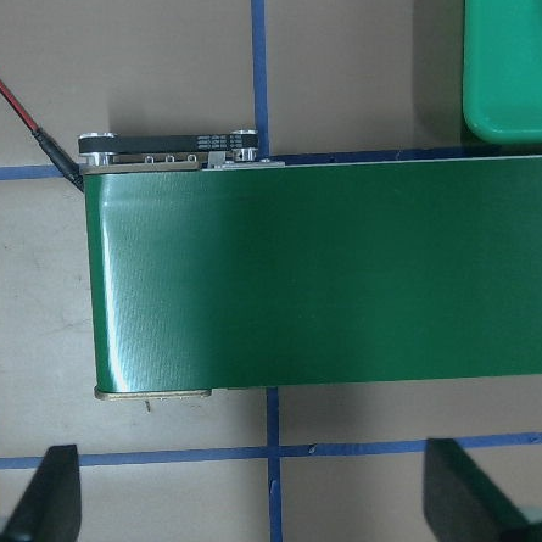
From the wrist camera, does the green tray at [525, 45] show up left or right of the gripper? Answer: Right
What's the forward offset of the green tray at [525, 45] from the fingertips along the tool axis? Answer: Roughly 29.2 cm
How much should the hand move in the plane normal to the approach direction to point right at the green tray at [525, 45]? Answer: Right by 23.0 cm, up by 18.3 cm
